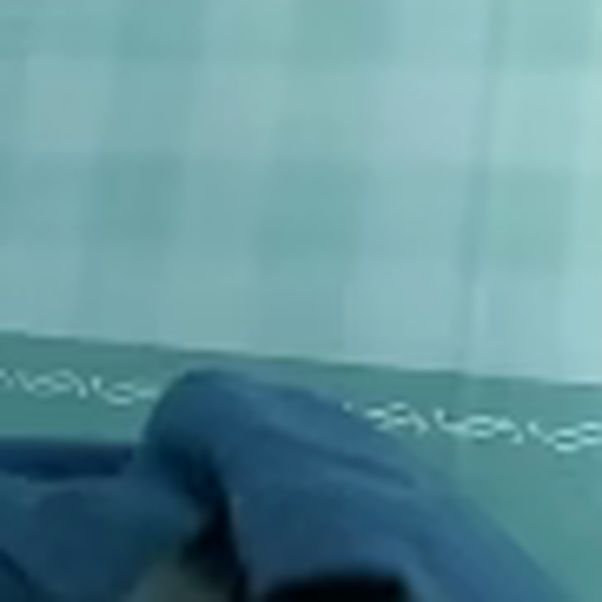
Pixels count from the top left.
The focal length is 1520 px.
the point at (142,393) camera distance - 23.4 inches.
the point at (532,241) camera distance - 21.9 inches.
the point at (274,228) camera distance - 23.3 inches.
